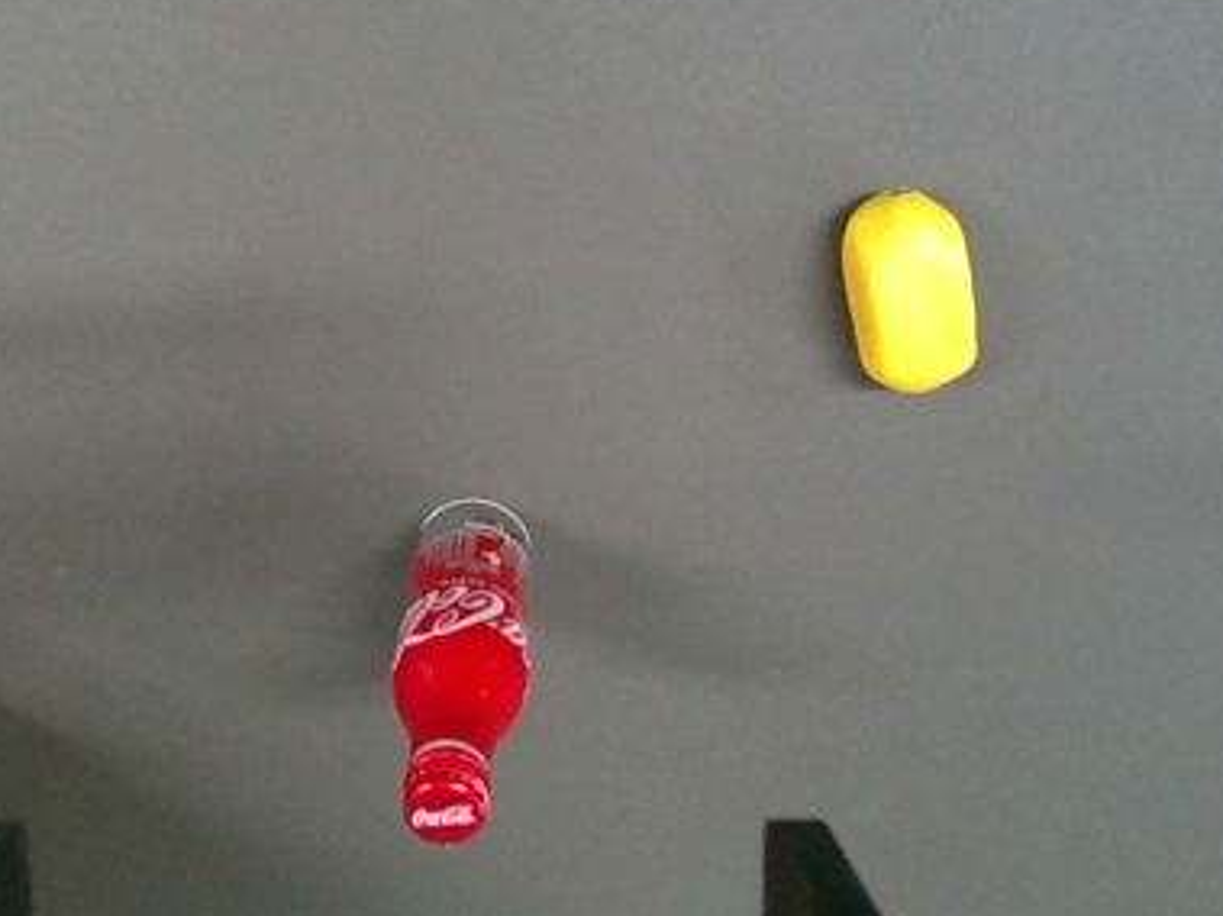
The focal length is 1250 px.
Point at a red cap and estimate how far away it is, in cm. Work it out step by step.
Location: (450, 772)
Edge pixels: (446, 743), (446, 846)
Size in the image = 846 − 743 = 103 px
Actual size ≈ 3.2 cm
Depth = focal length × actual size ÷ size in the image = 1250 × 3.2 ÷ 103 = 38.8 cm
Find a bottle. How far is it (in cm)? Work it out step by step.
Location: (463, 656)
Edge pixels: (395, 672), (527, 672)
Size in the image = 527 − 395 = 132 px
Actual size ≈ 4.9 cm
Depth = focal length × actual size ÷ size in the image = 1250 × 4.9 ÷ 132 = 46.4 cm
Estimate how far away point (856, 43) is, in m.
0.482
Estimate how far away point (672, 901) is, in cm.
62.8
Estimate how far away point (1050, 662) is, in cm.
57.1
